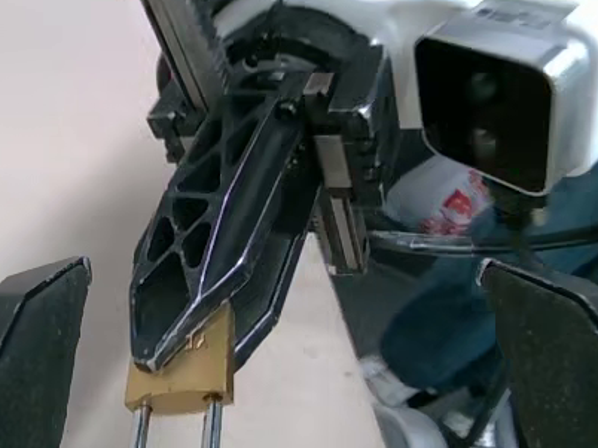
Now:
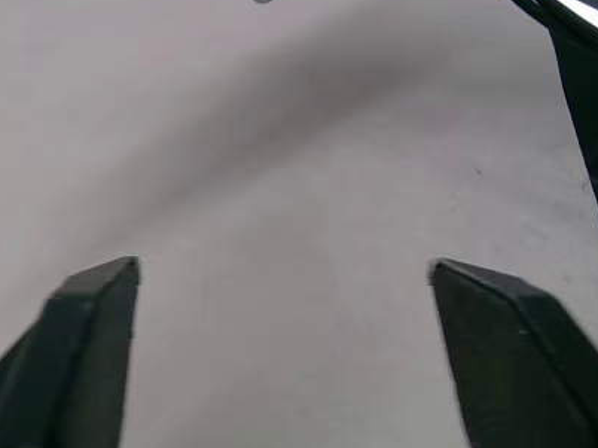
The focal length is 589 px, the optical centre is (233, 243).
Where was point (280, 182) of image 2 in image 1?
hidden
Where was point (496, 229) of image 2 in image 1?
hidden
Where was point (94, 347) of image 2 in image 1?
on the gripper
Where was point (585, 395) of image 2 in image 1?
on the gripper
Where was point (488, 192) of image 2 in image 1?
hidden
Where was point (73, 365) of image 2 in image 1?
on the gripper
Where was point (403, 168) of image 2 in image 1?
hidden
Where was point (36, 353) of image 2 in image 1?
on the gripper
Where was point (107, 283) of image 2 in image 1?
on the gripper
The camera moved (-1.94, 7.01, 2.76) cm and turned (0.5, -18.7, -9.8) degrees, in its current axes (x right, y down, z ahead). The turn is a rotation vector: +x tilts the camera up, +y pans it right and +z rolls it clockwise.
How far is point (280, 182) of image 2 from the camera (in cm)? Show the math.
Same point in image 1: hidden, so can't triangulate
Estimated depth ≈ 27.0 cm
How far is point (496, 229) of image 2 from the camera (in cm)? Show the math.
Same point in image 1: hidden, so can't triangulate
Estimated depth ≈ 28.5 cm
